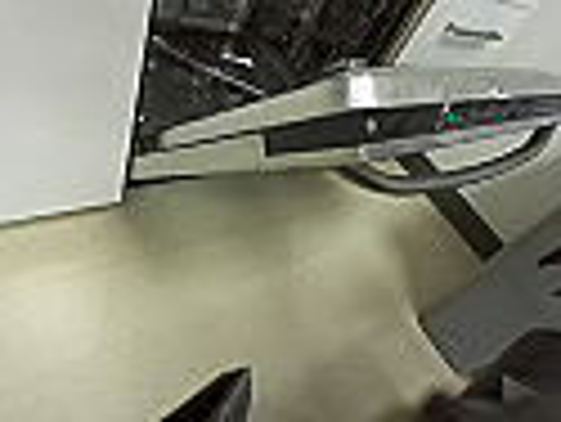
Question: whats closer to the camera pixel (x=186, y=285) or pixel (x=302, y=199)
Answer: pixel (x=186, y=285)

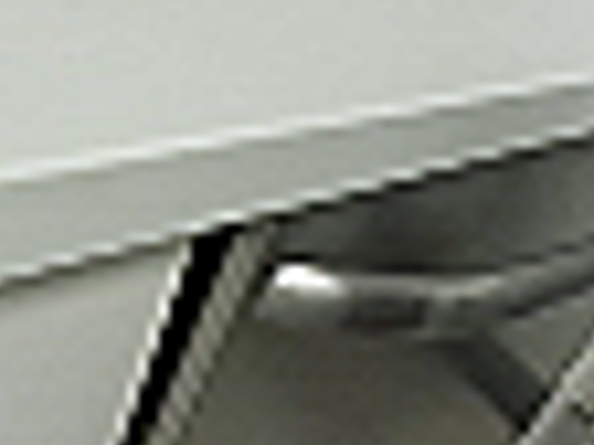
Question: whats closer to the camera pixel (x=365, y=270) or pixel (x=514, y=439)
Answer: pixel (x=365, y=270)

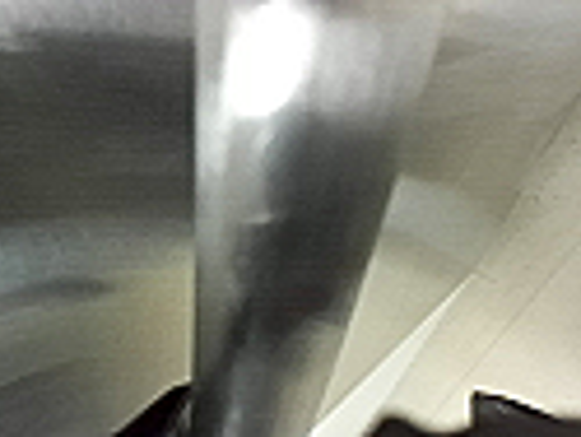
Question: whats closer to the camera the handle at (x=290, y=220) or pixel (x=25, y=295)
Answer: the handle at (x=290, y=220)

